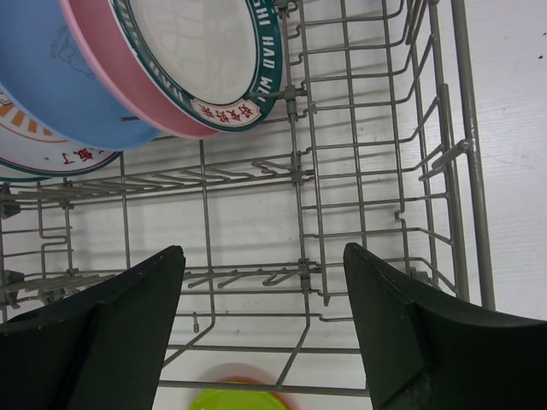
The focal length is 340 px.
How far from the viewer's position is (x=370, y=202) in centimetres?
36.3

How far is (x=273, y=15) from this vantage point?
1.151 feet

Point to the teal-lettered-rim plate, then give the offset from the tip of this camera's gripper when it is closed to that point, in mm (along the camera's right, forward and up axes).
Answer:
(205, 51), offset (-54, 137, 152)

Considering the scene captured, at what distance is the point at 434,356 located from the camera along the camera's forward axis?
2.55 inches

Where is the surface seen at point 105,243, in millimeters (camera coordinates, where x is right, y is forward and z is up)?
(-232, 459, -48)

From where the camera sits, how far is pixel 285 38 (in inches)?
14.20

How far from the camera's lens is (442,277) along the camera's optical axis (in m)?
0.337

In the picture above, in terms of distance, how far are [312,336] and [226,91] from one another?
0.281 meters

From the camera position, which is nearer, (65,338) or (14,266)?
(65,338)

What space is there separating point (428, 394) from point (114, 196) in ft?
1.470

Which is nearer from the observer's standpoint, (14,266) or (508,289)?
(508,289)

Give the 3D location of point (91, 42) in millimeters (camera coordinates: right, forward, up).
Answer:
(-119, 216, 107)

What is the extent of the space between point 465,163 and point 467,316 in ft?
1.076

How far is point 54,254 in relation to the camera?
1.580 feet

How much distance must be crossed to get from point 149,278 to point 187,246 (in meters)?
0.328

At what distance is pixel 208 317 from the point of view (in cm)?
42.2

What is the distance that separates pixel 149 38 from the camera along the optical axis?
230 mm

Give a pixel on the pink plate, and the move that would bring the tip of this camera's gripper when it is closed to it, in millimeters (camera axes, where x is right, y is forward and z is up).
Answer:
[128, 98], offset (-98, 88, 96)
